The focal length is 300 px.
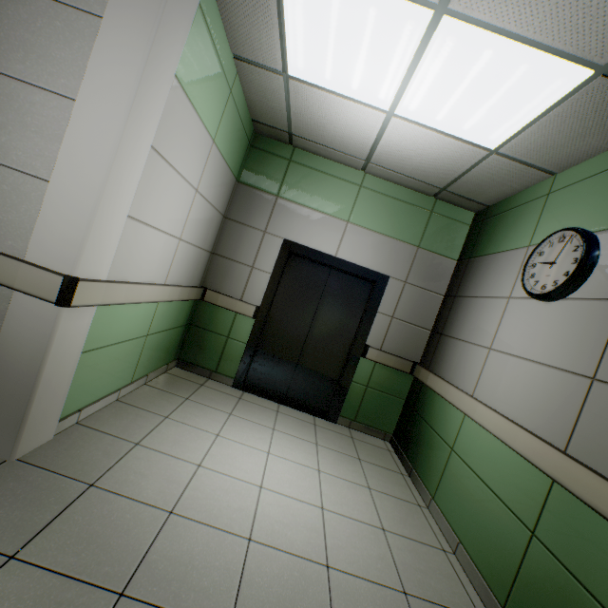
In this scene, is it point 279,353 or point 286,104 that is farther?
point 279,353

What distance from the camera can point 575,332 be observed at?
2025 mm

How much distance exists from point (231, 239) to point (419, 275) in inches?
101

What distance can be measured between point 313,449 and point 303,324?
1612 millimetres

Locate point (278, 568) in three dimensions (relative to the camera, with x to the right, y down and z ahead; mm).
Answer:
(-142, 1493, 1716)

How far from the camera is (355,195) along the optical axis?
4043 millimetres

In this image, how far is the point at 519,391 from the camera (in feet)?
7.57

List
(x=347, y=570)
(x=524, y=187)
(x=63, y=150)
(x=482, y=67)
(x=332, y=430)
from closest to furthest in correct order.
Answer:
(x=63, y=150)
(x=347, y=570)
(x=482, y=67)
(x=524, y=187)
(x=332, y=430)

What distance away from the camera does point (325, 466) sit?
116 inches

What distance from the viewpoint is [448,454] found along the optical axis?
285 centimetres

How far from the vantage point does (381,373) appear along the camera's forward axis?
412 cm

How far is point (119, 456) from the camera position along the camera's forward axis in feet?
6.98

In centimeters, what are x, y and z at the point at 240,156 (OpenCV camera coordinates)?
(-79, -184, 379)

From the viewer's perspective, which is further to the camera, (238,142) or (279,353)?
(279,353)

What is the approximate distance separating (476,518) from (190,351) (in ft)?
11.5

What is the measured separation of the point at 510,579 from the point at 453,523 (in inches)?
24.7

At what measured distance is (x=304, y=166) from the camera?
4.03 m

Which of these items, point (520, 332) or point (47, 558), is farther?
point (520, 332)

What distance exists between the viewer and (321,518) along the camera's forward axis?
2.23m

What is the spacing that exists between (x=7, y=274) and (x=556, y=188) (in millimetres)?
4124

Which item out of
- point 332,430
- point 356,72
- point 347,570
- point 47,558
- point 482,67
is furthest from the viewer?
point 332,430

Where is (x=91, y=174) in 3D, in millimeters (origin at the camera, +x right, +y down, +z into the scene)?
(-1209, -739, 1731)

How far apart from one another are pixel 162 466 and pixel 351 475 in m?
1.73
